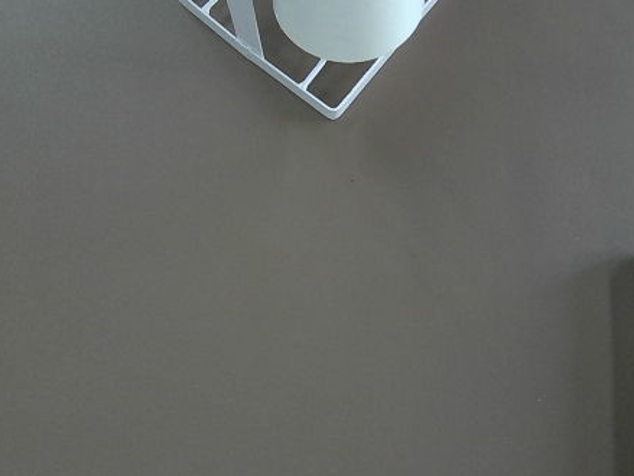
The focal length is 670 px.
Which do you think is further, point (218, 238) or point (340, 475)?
point (218, 238)

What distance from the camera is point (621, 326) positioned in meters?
0.379

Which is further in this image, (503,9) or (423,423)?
(503,9)

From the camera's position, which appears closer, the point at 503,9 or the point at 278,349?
the point at 278,349

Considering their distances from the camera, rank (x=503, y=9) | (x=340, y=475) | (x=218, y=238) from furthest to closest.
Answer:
(x=503, y=9), (x=218, y=238), (x=340, y=475)

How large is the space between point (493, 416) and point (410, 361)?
0.175 ft

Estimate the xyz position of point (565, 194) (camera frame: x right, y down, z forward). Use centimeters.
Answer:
(14.8, -2.6, 39.4)

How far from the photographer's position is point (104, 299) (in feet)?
1.264

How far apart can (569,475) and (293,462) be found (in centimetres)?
14.9

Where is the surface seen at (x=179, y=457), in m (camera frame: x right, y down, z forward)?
(-0.073, 0.118, 0.368)

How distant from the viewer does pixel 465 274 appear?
0.386 meters

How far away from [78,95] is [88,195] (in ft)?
0.209

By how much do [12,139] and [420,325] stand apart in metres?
0.265

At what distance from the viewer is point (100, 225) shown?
0.394 metres

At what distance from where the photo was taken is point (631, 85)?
1.337ft

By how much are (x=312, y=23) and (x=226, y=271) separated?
0.152 m

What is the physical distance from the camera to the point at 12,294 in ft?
1.267

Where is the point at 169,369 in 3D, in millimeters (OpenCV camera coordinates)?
(-81, 73, 377)

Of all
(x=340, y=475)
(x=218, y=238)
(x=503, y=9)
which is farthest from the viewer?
(x=503, y=9)

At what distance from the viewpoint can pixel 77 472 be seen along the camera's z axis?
0.367 m

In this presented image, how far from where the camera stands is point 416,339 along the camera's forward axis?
379mm

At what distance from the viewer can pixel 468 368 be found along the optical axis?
1.231 feet

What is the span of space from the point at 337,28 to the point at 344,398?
197mm
